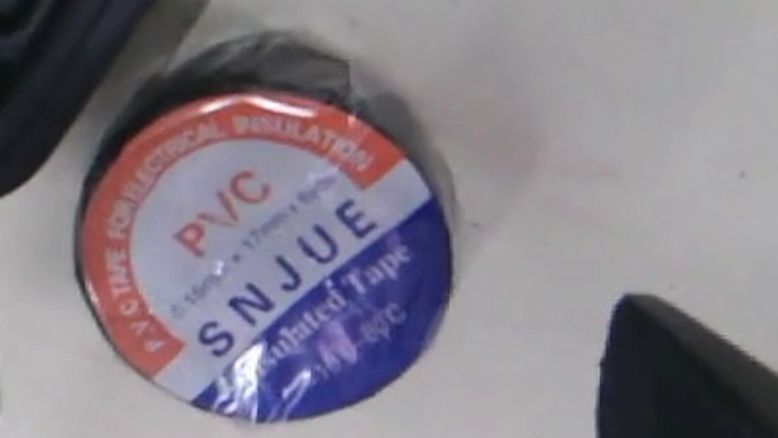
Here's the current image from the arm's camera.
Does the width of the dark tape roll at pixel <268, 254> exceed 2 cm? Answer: Yes
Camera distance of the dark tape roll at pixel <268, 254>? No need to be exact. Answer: Close to 13 cm.
